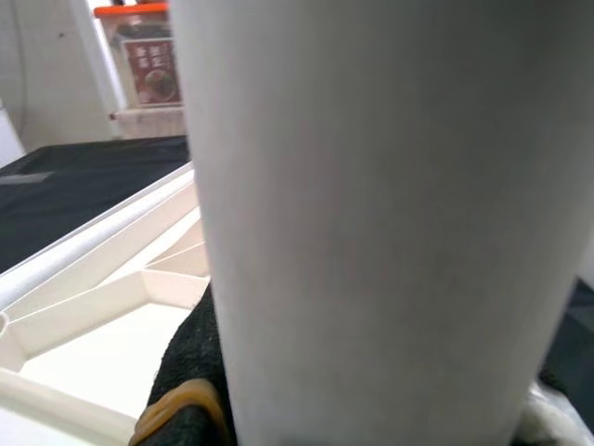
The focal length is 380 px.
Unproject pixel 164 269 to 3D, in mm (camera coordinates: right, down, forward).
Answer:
(-116, 45, 325)

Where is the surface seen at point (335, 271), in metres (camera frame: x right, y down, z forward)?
(0.005, 0.007, 0.050)

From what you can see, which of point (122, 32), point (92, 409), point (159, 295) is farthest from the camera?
point (122, 32)

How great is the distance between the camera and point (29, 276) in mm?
308

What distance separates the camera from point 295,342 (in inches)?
2.19

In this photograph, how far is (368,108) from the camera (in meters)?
0.04

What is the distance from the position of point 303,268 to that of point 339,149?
1.7cm

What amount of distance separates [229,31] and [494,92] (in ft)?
0.10

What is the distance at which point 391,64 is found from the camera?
0.130 feet

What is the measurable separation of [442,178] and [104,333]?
31.4 cm

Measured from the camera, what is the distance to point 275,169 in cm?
4.7

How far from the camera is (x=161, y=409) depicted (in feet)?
0.20

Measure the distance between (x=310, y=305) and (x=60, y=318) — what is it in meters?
0.30

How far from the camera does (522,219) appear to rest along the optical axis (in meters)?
0.05

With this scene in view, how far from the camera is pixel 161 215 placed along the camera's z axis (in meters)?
0.45

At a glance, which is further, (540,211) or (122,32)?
(122,32)

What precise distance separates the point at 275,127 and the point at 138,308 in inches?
12.12

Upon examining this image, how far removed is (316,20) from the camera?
40 mm

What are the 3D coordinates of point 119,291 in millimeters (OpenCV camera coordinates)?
(-146, 59, 304)

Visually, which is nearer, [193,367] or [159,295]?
[193,367]

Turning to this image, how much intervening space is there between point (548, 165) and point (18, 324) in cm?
33.0

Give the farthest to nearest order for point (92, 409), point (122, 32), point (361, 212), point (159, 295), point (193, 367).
point (122, 32), point (159, 295), point (92, 409), point (193, 367), point (361, 212)
